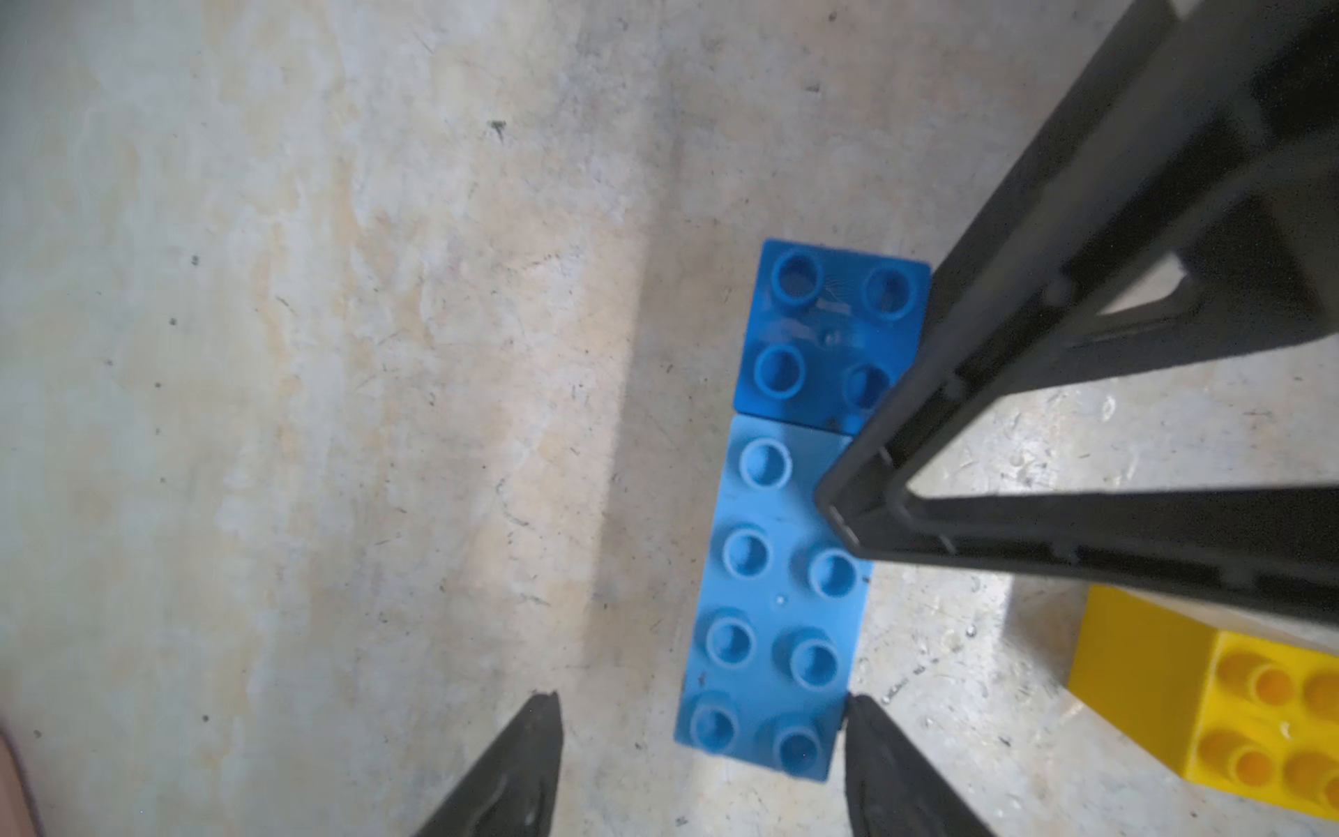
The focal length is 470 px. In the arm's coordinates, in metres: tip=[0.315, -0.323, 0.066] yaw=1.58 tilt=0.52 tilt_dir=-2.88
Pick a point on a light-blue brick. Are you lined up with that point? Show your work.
Light-blue brick: at (775, 616)
Going straight down, the gripper lands at: (686, 707)
Offset right in the image ≈ 0.018 m
Offset up in the image ≈ 0.018 m
Image right, in the arm's axes = (cos(yaw), sin(yaw)) = (cos(1.58), sin(1.58)) = (-0.009, 1.000)
Image up, in the arm's axes = (-sin(yaw), cos(yaw)) = (-1.000, -0.009)
Move = offset right * image right + offset up * image up = 0.018 * (-0.009, 1.000) + 0.018 * (-1.000, -0.009) = (-0.018, 0.018) m
Target = tip + move = (0.315, -0.323) + (-0.018, 0.018) = (0.297, -0.305) m
Distance to move = sqrt((-0.018)^2 + 0.018^2) = 0.025 m
Lined up (within 0.02 m)? 0.025 >= 0.02, so no
